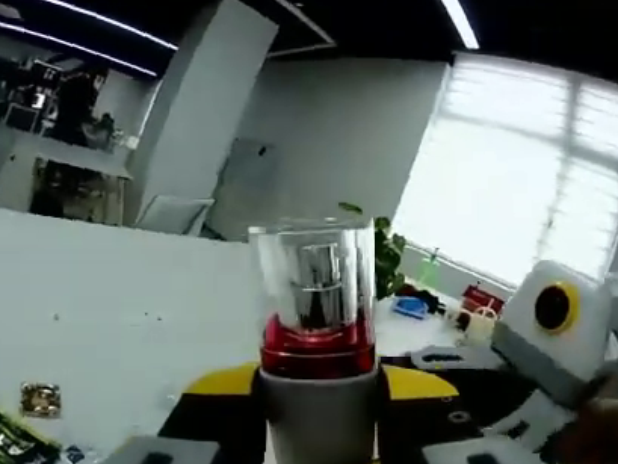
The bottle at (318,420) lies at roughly 9 centimeters from the camera.
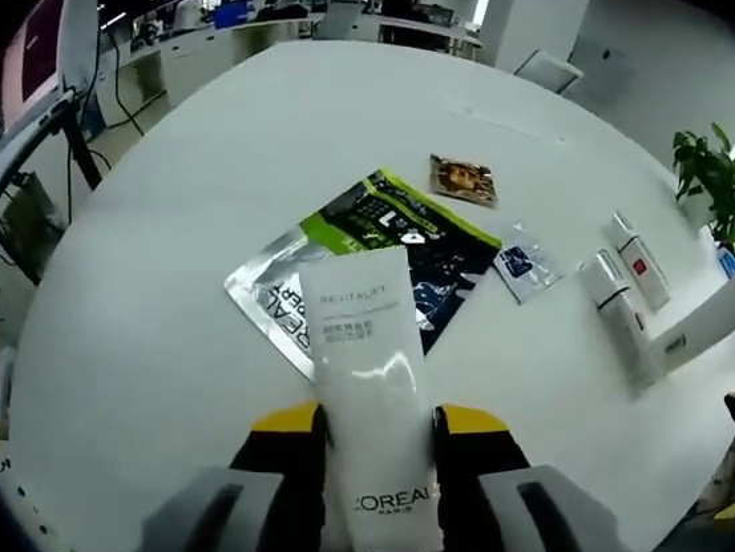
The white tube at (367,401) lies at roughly 10 centimeters from the camera.
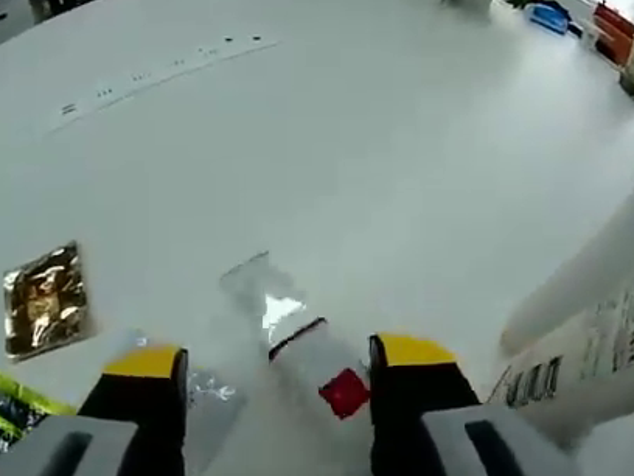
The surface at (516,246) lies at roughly 19 centimeters from the camera.
